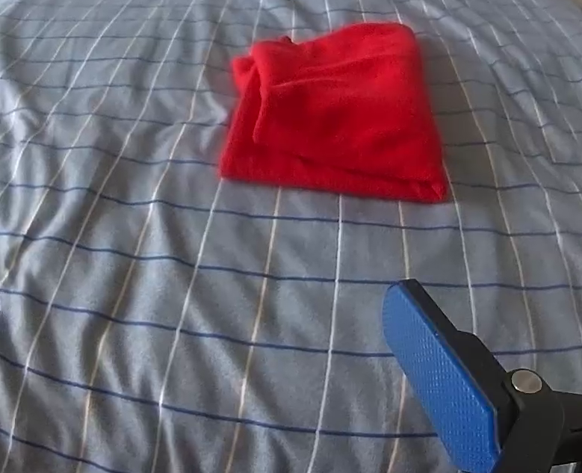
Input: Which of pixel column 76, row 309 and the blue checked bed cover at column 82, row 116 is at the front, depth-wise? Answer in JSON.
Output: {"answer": "pixel column 76, row 309"}
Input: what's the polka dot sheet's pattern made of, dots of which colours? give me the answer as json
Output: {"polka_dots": false, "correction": "the sheet has a grid of lines, not dots", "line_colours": ["dark blue", "white", "tan"]}
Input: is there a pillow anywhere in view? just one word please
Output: no
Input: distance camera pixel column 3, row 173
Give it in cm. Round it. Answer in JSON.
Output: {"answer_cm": 35}
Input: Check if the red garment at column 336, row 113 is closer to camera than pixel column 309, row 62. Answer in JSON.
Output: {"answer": true}
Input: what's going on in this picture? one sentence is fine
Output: a folded red cloth is lying on a wrinkled checked sheet, with part of a blue and black gripper reaching in from the lower right.
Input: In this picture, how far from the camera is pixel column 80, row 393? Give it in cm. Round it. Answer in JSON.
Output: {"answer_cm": 26}
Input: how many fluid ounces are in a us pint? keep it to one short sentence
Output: there are 16 us fluid ounces in a us pint.
